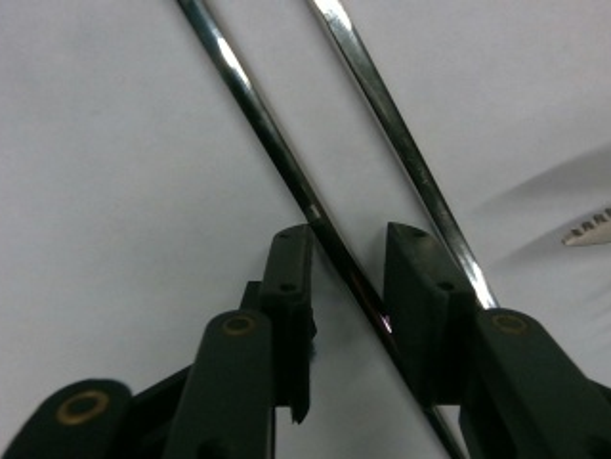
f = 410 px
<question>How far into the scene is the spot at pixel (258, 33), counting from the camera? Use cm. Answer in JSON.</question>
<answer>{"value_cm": 9.9}</answer>
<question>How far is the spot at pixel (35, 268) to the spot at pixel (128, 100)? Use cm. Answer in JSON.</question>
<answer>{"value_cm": 4.9}</answer>
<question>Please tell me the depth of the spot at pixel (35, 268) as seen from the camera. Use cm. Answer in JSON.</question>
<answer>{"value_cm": 10.6}</answer>
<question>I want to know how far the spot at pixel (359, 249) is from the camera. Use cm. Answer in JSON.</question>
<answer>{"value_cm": 10.7}</answer>
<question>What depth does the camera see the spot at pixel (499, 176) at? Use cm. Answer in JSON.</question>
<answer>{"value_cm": 10.5}</answer>
